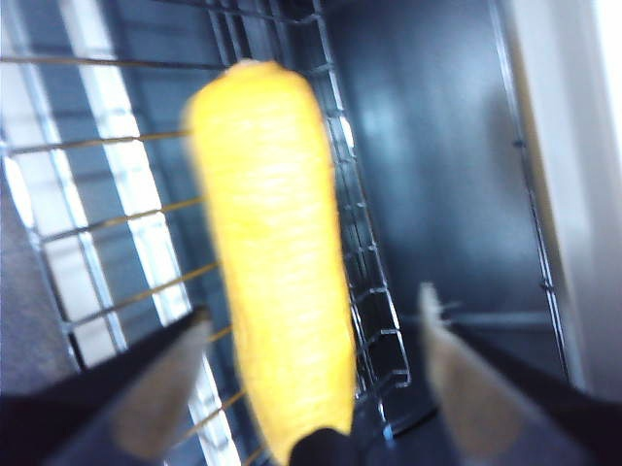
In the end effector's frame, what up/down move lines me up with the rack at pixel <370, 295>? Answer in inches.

It's 2.9 inches down.

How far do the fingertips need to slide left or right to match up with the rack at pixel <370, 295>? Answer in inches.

Approximately 1.4 inches to the right.

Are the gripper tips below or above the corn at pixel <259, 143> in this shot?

The gripper tips appear below the corn at pixel <259, 143> in the shot.

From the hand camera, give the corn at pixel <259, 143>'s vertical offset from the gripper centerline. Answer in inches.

You need 2.0 inches up.

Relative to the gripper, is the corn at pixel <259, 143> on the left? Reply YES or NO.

YES

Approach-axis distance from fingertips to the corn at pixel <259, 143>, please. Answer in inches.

Roughly 0.3 inches.

